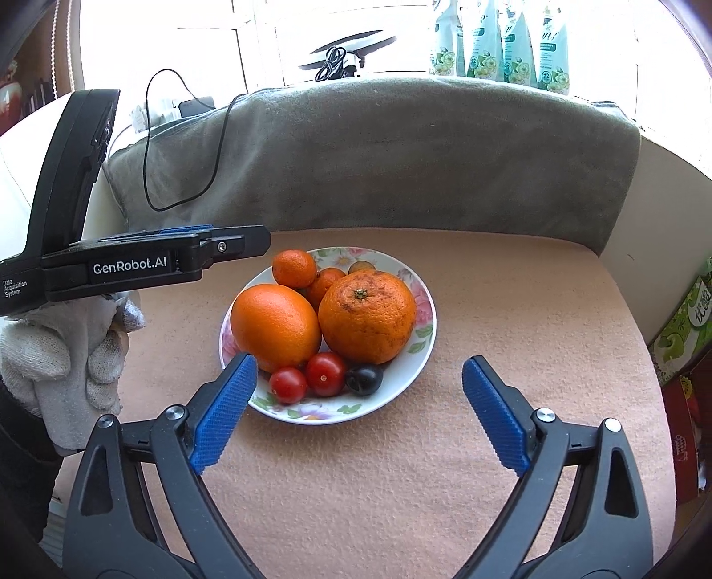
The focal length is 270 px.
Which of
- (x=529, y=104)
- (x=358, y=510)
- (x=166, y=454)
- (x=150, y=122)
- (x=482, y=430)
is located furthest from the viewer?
(x=150, y=122)

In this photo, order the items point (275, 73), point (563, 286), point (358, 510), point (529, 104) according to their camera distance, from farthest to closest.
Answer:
point (275, 73)
point (563, 286)
point (529, 104)
point (358, 510)

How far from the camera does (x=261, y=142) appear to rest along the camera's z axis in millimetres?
261

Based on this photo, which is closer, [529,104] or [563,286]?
[529,104]

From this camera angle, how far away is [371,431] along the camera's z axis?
17.0cm

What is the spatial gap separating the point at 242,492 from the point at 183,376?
0.132 metres

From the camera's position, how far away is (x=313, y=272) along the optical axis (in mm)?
230

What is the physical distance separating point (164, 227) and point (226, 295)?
24.9cm

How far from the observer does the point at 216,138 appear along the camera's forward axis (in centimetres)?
27.3

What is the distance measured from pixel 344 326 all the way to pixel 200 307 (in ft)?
0.674

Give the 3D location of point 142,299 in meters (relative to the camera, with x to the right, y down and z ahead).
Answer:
(-0.315, 0.028, 0.309)

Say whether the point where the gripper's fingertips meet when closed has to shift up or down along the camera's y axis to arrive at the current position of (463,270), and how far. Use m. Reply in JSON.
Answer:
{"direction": "up", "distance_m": 0.048}

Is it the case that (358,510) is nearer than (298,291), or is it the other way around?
(358,510)

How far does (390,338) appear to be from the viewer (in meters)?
0.177

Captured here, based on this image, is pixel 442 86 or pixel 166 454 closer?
pixel 166 454

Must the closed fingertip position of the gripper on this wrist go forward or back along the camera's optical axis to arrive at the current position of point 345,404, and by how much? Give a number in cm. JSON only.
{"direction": "forward", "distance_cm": 3.9}

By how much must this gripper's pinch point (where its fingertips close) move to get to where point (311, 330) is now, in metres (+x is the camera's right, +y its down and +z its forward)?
(-0.034, -0.001, 0.062)

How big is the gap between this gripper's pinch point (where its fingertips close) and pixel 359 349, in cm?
5.1

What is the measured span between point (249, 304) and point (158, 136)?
11.64 inches

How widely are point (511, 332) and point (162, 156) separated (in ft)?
1.542

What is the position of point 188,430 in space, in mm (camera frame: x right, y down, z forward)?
(-51, 45, 62)

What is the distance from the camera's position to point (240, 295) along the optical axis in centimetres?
20.1

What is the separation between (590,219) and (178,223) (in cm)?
60.4

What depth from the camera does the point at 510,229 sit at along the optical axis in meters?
0.294

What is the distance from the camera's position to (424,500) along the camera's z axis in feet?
0.414

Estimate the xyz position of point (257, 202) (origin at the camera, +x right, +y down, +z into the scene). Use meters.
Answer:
(-0.121, -0.095, 0.309)

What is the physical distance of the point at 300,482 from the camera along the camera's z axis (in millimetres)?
144
